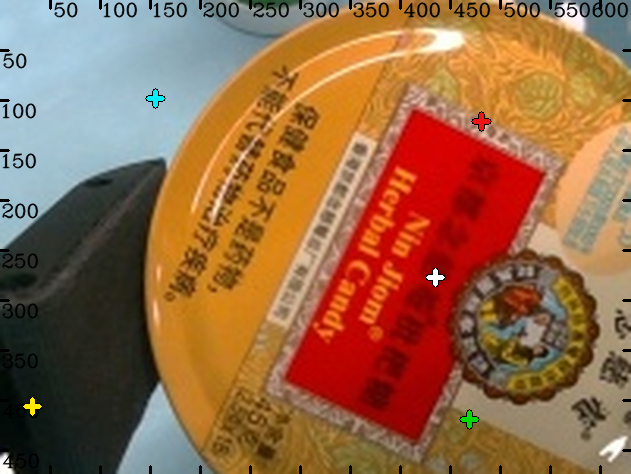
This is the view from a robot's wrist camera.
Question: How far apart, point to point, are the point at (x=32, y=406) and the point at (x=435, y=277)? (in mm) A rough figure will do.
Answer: ~43mm

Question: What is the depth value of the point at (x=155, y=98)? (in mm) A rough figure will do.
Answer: Its depth is about 203mm.

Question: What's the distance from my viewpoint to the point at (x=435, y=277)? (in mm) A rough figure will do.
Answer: It's about 75mm away.

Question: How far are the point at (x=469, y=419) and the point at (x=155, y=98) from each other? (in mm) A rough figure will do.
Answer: Close to 155mm.

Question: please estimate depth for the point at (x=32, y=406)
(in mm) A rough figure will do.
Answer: Close to 68mm.

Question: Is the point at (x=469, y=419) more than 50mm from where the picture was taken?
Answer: yes

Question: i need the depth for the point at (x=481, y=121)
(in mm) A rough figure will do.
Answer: That's 76mm.

